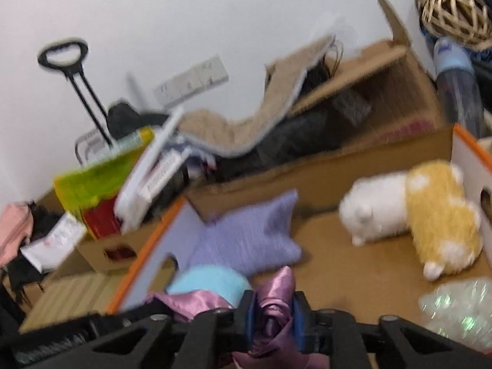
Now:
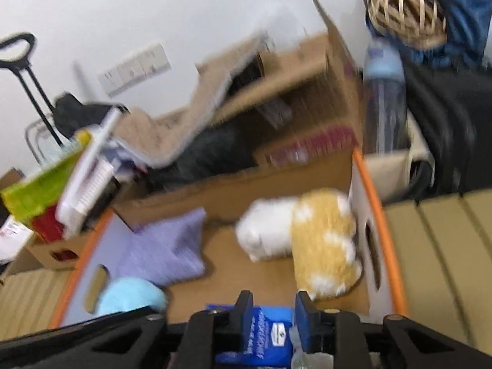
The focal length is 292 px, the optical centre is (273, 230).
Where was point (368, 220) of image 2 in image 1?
[485, 188]
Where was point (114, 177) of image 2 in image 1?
[183, 166]
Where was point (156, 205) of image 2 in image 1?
[237, 190]
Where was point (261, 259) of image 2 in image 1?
[367, 241]
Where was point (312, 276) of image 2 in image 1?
[441, 243]
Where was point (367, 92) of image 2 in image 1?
[442, 86]
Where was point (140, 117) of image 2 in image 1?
[208, 113]
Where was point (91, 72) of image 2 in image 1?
[145, 84]
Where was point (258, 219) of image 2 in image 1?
[366, 194]
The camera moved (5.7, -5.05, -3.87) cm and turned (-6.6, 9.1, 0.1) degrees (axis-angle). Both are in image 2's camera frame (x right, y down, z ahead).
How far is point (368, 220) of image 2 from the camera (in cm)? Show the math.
In image 1: (485, 188)
Lens distortion: too large to triangulate
Depth ~ 24.5 cm
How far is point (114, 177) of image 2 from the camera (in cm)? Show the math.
In image 1: (183, 166)
Lens distortion: too large to triangulate
Depth ~ 36.9 cm
